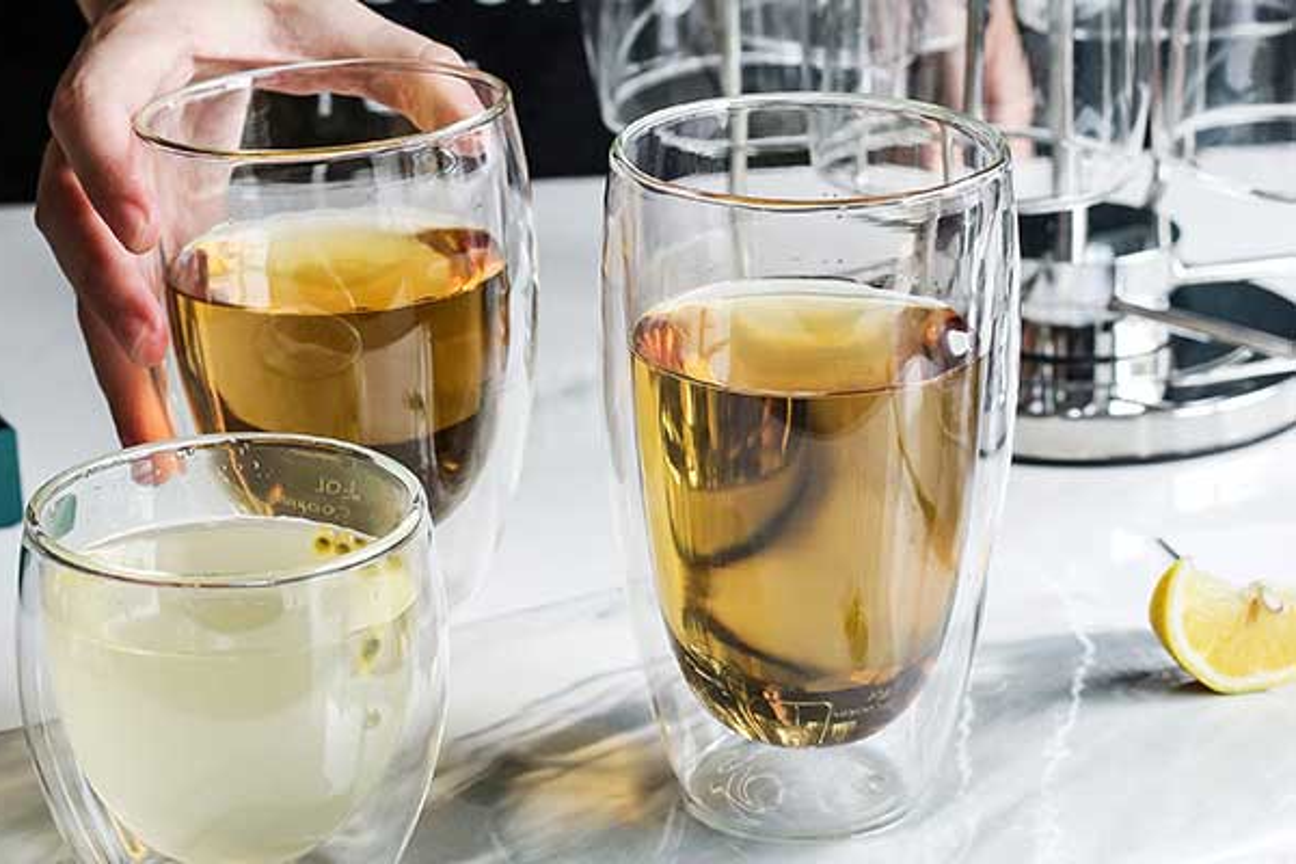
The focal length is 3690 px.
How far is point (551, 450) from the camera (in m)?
1.040
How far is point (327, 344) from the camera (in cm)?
80.7
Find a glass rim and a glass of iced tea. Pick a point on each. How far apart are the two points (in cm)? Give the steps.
Glass rim: at (219, 441), depth ≈ 75.0 cm
Glass of iced tea: at (806, 437), depth ≈ 74.7 cm
Gap in the image plane ≈ 11.9 cm
Depth gap = 75.0 - 74.7 = 0.3 cm
Total distance = √(gap in the image plane² + depth gap²) = √(11.9² + 0.3²) = 11.9 cm
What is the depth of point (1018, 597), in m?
0.912
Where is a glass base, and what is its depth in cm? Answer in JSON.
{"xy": [795, 791], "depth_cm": 80.2}
